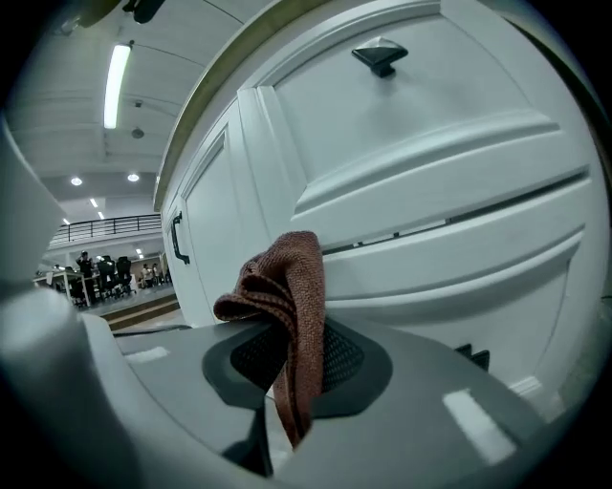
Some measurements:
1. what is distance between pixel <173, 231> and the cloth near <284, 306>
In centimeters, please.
~37.3 cm
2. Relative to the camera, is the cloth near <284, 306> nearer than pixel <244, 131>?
yes
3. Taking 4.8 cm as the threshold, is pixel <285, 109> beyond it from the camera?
yes
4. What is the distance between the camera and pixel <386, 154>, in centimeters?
That's 7.2 cm.
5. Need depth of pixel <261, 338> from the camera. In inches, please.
Somewhere near 2.6 in.
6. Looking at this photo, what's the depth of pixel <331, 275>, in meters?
Around 0.099 m.
